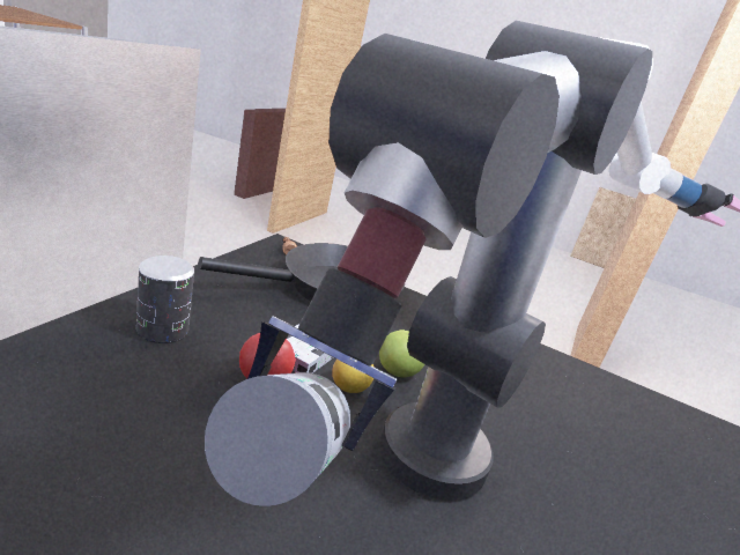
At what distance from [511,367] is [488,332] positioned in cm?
4.2

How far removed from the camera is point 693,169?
179.0cm

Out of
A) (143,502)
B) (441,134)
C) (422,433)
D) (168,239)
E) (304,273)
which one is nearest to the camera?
(441,134)

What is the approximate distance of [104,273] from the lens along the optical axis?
1.190 meters

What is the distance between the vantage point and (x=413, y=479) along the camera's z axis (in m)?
0.618

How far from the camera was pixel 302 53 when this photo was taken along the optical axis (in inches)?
96.05

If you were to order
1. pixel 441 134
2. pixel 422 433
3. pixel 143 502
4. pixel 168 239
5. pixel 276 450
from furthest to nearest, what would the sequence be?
pixel 168 239 → pixel 422 433 → pixel 143 502 → pixel 441 134 → pixel 276 450

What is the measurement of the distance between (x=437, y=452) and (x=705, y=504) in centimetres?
40.4

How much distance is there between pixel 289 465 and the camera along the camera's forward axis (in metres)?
0.274

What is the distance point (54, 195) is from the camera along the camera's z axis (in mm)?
1008

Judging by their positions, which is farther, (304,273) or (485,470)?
(304,273)

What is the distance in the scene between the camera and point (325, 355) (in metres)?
0.803

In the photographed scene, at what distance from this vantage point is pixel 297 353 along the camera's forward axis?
779mm

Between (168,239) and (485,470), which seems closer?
(485,470)

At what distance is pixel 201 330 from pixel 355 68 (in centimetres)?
58.1

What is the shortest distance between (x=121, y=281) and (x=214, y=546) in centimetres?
89.3

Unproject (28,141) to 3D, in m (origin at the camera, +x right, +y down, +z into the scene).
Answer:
(-0.596, -0.237, 0.923)

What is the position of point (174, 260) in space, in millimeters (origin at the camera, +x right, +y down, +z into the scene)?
(-285, -24, 770)

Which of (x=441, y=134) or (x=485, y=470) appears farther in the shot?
(x=485, y=470)

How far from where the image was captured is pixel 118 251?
1202 millimetres

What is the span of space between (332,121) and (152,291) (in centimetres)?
47.9

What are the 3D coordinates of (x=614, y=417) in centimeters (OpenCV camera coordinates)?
(39.9, 22.9, 86.4)

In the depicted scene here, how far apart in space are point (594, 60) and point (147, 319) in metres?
0.636
